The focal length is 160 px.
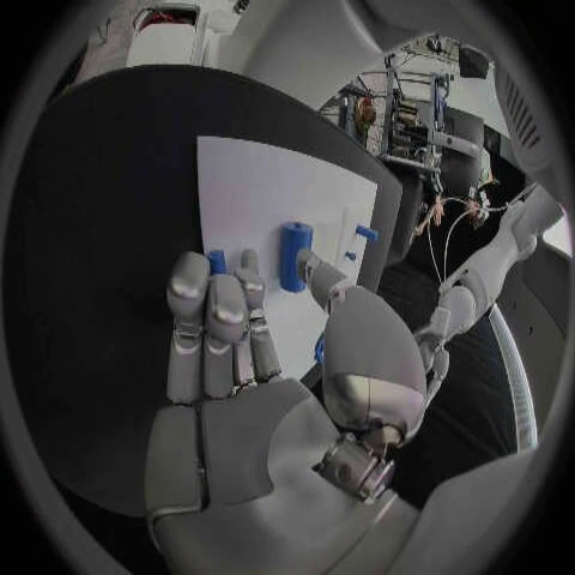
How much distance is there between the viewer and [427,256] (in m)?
2.206

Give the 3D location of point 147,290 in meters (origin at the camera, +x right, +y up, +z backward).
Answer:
(-0.108, -0.002, -0.101)

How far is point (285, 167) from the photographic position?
139 mm

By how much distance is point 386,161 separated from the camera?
0.907 metres

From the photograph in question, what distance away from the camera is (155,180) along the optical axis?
79mm

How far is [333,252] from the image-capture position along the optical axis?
0.256 meters

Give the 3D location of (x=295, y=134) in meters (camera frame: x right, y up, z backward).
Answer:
(0.012, 0.125, -0.136)

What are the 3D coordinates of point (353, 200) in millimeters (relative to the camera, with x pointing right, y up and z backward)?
(123, 120, -249)

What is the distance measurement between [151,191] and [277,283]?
0.147 m

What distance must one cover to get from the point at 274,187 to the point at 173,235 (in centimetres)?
9.5

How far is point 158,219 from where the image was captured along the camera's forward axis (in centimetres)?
9.1

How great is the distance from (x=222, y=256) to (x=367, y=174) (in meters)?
0.302

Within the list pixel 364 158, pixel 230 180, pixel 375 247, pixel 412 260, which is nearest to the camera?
pixel 230 180

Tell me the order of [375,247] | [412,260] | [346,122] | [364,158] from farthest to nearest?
[412,260]
[346,122]
[375,247]
[364,158]

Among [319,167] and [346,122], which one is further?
[346,122]

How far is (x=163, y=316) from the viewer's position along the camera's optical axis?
0.382 ft

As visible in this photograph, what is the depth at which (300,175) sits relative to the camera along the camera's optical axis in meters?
0.154

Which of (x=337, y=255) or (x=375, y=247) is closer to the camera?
(x=337, y=255)

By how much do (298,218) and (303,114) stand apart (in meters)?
0.095

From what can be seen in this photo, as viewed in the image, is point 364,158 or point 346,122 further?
point 346,122

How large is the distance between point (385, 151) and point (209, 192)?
1.364 metres

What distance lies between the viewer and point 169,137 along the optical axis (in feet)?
0.241

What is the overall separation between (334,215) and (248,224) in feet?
0.466
